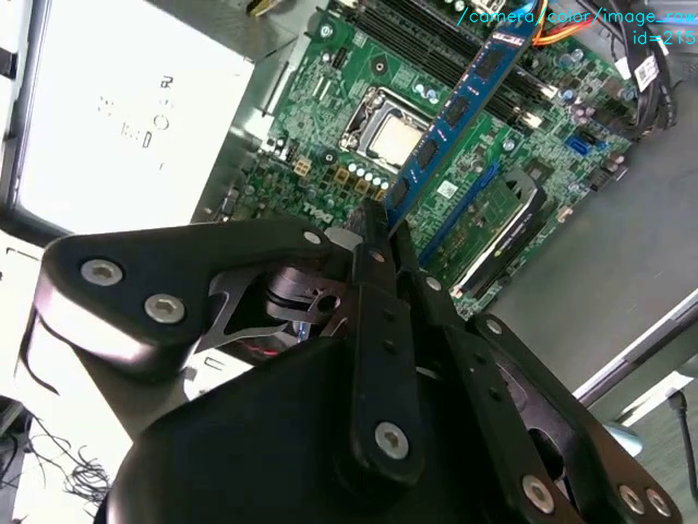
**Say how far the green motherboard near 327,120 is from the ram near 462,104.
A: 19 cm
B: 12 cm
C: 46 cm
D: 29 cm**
A

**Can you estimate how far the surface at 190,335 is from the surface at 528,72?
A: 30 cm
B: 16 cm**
A

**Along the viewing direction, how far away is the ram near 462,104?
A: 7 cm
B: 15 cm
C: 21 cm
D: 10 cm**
B

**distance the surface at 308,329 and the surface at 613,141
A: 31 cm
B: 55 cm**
A

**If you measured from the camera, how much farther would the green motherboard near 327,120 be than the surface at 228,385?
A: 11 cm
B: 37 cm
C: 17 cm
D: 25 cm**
D

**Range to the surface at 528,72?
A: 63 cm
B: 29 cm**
B

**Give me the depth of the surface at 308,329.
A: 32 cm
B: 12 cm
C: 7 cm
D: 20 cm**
B

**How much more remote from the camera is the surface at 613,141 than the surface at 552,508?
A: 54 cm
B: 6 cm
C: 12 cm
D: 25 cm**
D

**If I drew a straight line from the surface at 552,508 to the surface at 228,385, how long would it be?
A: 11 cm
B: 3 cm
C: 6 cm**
C

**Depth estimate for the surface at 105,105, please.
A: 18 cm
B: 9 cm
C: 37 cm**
A

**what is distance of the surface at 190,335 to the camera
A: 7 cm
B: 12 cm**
A

